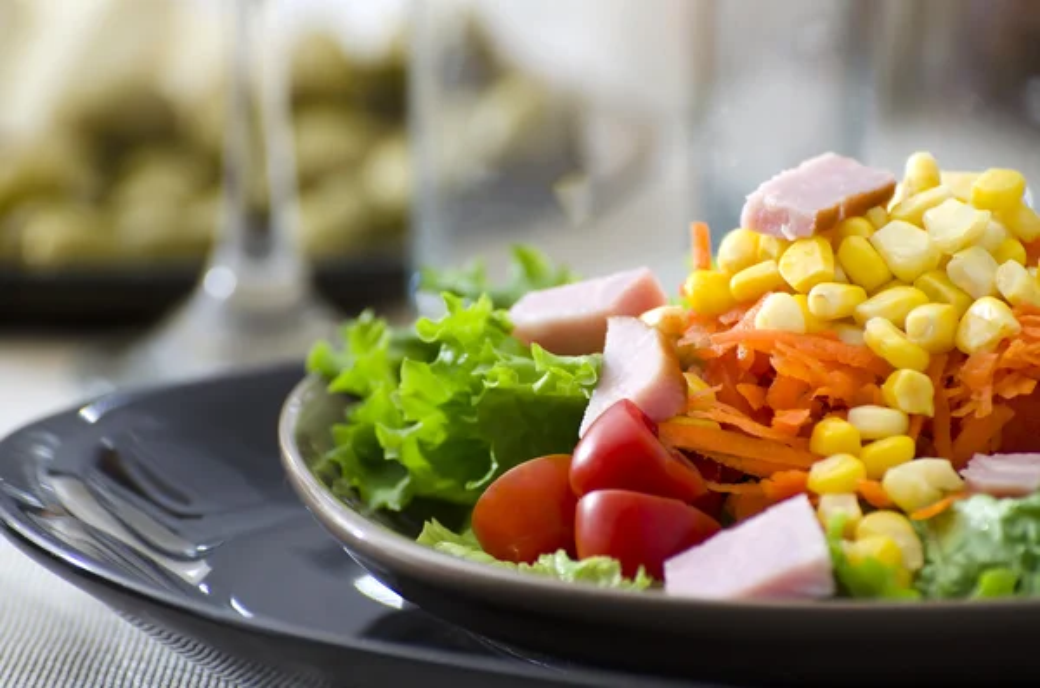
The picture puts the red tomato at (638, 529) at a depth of 12.6 in.
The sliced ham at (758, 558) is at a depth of 11.9 in.
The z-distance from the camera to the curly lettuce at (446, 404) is 14.9 in.
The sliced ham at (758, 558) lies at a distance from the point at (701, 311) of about 2.8 in.
